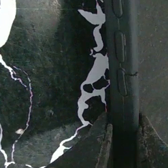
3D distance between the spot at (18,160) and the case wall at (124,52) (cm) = 8.1
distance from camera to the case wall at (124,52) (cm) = 11.2
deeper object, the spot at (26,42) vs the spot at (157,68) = spot at (157,68)
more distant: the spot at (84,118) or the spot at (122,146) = spot at (84,118)
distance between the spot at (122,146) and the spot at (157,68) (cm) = 4.8
